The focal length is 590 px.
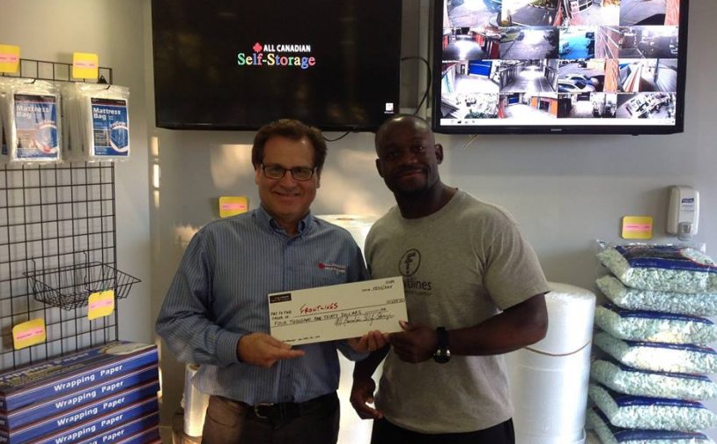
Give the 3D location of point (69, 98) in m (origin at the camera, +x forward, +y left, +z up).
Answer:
(2.20, 1.07, 0.46)

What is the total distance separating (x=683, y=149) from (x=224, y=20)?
2.07 m

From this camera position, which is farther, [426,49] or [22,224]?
[426,49]

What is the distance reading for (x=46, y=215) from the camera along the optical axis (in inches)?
88.4

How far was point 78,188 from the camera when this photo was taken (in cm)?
236

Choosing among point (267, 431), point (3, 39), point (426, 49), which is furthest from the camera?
point (426, 49)

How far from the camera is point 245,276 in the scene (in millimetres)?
1464

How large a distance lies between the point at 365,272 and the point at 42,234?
53.5 inches

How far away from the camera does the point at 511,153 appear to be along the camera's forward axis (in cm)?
267

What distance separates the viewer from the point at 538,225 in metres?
2.70

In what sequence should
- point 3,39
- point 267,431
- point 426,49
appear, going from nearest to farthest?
point 267,431, point 3,39, point 426,49

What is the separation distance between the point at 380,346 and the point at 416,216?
14.0 inches

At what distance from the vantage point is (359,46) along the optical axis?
2.53 m

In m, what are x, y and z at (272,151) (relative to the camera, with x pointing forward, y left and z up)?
(1.48, 0.21, 0.17)

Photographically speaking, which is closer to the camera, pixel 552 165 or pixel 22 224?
pixel 22 224

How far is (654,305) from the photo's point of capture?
2.38 metres

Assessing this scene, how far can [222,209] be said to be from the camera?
9.06ft

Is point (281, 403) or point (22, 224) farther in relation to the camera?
point (22, 224)

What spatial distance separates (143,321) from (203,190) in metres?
0.69

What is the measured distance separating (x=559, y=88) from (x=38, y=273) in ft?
7.10

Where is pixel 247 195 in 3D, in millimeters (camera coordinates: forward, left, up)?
(2782, 518, 126)

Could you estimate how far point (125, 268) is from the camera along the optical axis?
2.69 metres

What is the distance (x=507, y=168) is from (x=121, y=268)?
179 cm
